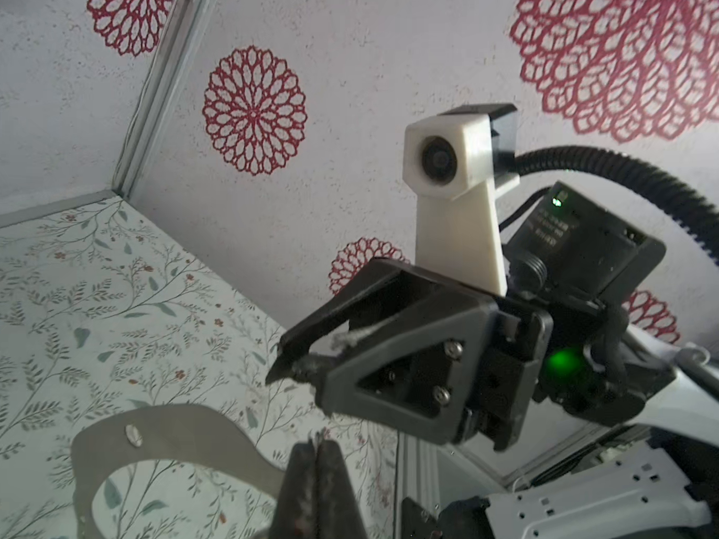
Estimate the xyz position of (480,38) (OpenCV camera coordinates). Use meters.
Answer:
(0.179, -0.330, 0.556)

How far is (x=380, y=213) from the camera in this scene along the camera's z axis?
2.198ft

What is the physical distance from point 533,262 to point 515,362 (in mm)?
78

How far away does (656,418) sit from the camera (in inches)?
11.91

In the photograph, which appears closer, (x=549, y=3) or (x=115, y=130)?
(x=549, y=3)

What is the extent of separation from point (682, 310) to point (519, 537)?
0.477 m

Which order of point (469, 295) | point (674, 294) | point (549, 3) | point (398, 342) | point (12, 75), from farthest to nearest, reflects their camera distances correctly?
1. point (674, 294)
2. point (549, 3)
3. point (12, 75)
4. point (469, 295)
5. point (398, 342)

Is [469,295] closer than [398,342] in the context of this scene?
No

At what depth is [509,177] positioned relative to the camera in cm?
17.3

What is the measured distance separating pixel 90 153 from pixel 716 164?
1.005 meters

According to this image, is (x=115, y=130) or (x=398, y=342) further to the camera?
(x=115, y=130)

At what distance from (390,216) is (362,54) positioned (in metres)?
0.261

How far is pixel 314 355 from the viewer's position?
15.2 centimetres

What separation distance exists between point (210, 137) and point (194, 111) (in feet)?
0.177

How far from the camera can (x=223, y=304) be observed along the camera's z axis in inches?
24.69

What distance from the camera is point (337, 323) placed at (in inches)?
6.38

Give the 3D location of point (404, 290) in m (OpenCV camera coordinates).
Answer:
(0.022, 0.010, 0.191)

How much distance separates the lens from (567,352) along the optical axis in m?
0.254

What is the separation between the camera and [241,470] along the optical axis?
1.477 feet

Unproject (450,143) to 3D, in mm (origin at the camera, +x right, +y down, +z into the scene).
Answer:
(38, -51, 157)

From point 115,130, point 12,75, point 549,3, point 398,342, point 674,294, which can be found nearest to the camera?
point 398,342

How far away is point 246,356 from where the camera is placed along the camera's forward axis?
1.896 ft

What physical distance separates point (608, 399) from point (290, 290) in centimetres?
59.1
